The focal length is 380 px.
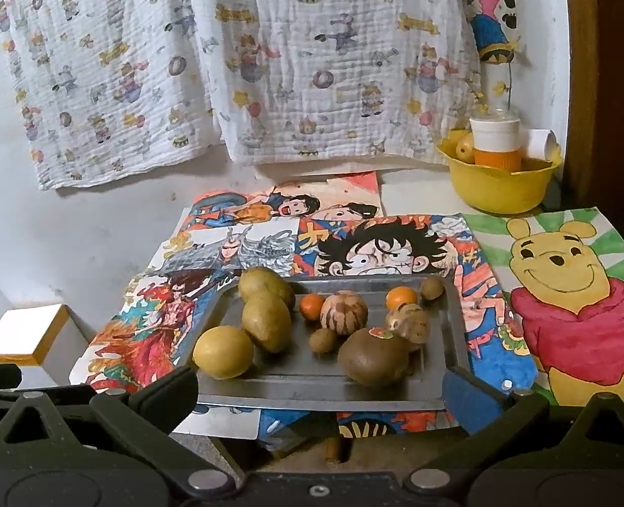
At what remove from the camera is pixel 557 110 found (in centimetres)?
59.1

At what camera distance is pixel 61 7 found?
54.1 cm

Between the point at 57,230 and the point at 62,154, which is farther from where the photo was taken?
the point at 57,230

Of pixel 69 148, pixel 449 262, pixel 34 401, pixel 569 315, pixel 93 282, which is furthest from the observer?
pixel 93 282

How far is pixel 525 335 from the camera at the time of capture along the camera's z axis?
1.186 ft

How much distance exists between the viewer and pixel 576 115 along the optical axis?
523mm

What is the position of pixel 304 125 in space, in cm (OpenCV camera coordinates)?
(-1.4, -23.4, 67.1)

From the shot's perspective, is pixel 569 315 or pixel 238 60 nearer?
pixel 569 315

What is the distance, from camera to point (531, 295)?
0.413 metres

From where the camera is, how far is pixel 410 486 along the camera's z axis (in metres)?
0.051

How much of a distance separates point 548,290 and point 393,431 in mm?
279

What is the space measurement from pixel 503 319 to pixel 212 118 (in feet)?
2.001

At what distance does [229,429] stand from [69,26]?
32.08 inches

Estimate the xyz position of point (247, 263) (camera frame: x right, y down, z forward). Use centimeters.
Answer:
(-9.9, 1.5, 57.5)

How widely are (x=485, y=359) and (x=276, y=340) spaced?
0.714 ft

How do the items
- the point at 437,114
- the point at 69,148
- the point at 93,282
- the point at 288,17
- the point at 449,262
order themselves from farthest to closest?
the point at 93,282, the point at 69,148, the point at 437,114, the point at 288,17, the point at 449,262

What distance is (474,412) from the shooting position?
0.099 m

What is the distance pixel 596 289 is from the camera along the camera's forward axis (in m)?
0.395

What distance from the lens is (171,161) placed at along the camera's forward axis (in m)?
0.719

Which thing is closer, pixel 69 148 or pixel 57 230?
pixel 69 148

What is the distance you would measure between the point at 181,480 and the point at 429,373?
33.8 cm

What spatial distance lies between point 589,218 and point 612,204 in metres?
0.104

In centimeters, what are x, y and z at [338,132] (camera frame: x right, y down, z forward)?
(4.8, -22.4, 67.5)
